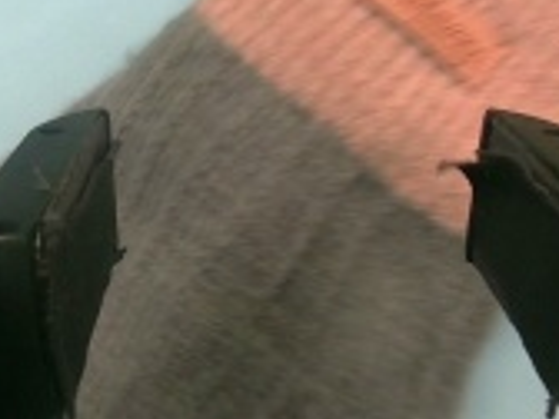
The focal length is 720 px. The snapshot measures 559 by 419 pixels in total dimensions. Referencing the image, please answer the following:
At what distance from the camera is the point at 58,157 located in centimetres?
8.9

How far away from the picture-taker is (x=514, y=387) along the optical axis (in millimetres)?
160

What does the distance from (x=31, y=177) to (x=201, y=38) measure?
0.320 ft

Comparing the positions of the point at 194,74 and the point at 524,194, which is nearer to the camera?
the point at 524,194

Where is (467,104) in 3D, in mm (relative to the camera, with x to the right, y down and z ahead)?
(42, -23, 162)

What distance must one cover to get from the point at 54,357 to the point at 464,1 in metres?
0.124

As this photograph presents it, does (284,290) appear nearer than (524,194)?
No

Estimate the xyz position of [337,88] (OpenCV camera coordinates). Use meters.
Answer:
(0.013, -0.028, 0.165)

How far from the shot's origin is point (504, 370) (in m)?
0.161

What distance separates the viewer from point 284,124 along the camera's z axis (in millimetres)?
165

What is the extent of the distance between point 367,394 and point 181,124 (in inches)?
2.90

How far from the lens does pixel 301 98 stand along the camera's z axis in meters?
0.166

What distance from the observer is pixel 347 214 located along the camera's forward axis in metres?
0.163

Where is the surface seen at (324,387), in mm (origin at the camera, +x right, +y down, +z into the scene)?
(9, 38, 158)

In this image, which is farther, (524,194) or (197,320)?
(197,320)

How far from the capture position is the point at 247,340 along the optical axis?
0.518 ft

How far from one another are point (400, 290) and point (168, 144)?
0.205 feet

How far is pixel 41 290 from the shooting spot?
0.242ft

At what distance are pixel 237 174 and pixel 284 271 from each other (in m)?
0.024

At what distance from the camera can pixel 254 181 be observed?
0.163 meters

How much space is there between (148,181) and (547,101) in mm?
89
